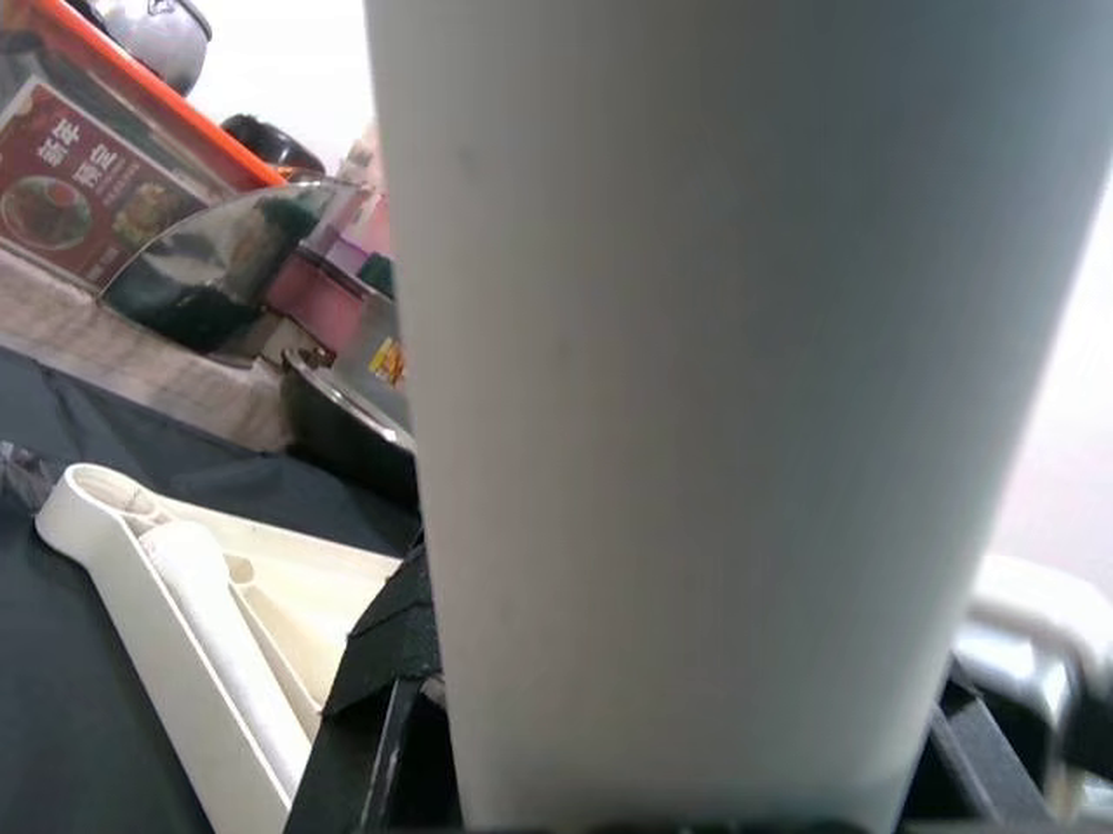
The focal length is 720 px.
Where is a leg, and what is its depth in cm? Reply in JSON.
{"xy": [696, 398], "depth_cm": 4.9}
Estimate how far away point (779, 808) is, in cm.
6.2
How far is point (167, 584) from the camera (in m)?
0.382
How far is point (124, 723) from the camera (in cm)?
30.9
